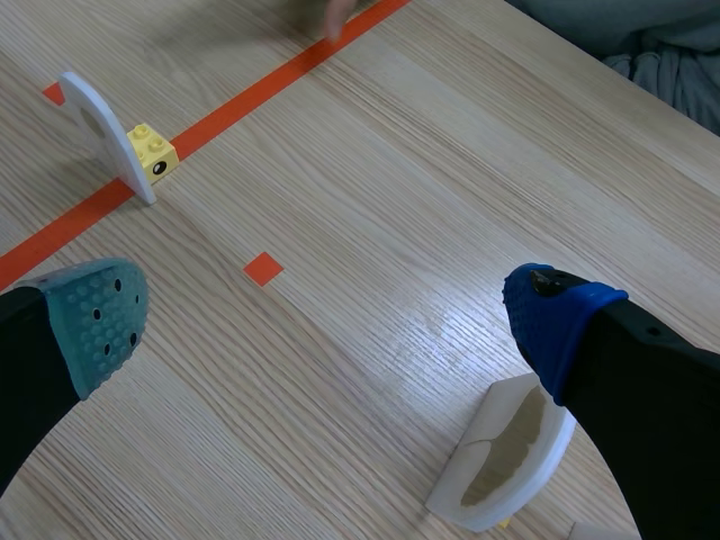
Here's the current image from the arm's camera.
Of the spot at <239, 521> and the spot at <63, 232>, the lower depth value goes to the spot at <239, 521>.
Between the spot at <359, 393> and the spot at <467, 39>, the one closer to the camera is the spot at <359, 393>.
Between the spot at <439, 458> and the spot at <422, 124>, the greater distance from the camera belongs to the spot at <422, 124>.
